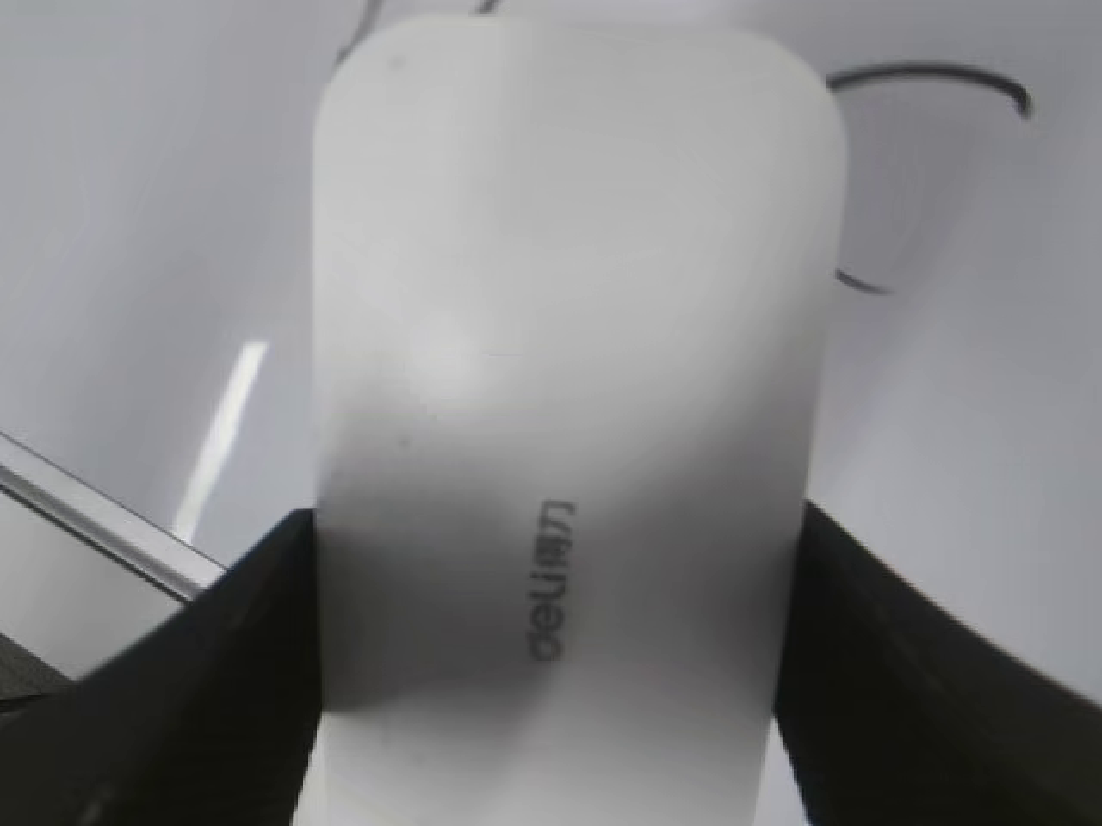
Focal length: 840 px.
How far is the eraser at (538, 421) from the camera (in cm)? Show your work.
Physical size ≈ 6.3 cm
Endpoints: (319, 419), (812, 425)
Size in pixels = √((812 - 319)² + (425 - 419)²) = 493 px
Depth = focal length × physical size / size in pixels = 840 × 6.3 / 493 = 10.7 cm
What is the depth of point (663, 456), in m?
0.109
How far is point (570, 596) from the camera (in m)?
0.112
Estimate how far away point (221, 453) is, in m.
0.301
